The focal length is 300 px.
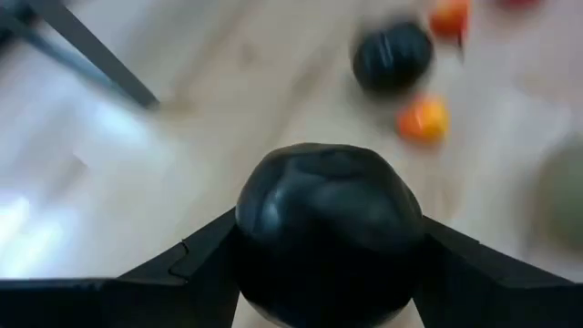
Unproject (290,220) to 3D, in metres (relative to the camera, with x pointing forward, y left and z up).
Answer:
(0.073, 0.001, -0.013)

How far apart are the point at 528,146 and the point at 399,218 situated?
0.624 ft

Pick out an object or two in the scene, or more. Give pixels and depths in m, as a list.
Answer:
- dark ball (325, 231): 0.072 m

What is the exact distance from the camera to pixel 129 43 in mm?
305

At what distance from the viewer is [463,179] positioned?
204 millimetres

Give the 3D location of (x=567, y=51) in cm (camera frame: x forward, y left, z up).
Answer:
(22.5, -21.1, 8.9)

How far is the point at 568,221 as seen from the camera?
15.2 centimetres

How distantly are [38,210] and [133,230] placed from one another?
9.6 centimetres

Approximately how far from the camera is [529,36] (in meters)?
0.23

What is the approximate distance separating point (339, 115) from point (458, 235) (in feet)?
0.55

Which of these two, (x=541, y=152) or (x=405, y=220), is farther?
(x=541, y=152)

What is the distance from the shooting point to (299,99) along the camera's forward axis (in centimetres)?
24.8

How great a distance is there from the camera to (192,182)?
9.31 inches

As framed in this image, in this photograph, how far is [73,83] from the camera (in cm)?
29.7

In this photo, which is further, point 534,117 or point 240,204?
point 534,117

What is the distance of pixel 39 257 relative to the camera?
0.23m

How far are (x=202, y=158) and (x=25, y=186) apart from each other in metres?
0.17

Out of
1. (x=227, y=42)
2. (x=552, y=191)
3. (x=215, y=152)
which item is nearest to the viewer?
(x=552, y=191)
